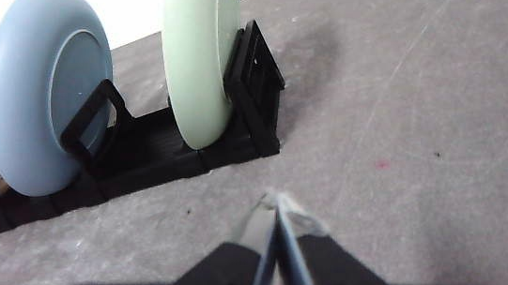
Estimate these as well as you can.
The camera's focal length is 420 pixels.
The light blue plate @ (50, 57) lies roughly 28.6 centimeters from the fingertips.
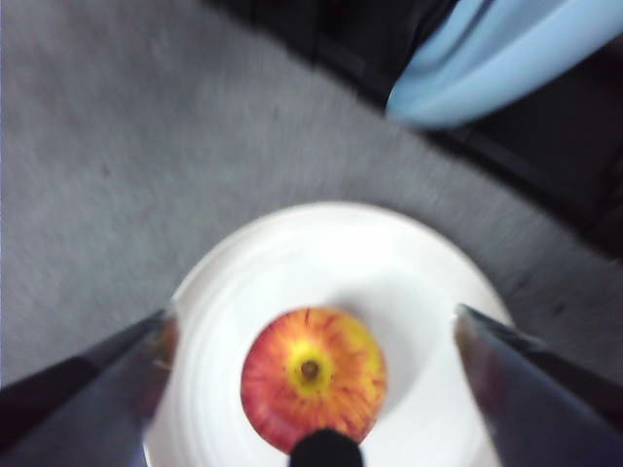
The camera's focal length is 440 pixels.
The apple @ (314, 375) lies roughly 6.9 centimeters from the fingertips.
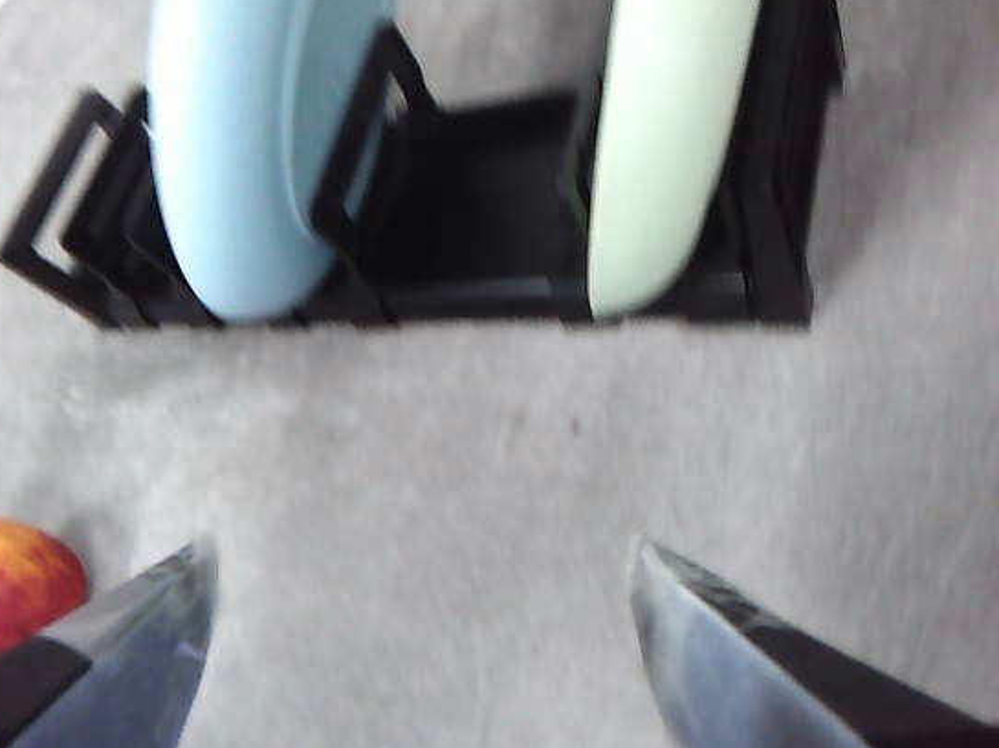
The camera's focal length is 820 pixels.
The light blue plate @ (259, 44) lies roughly 19.2 centimeters from the fingertips.
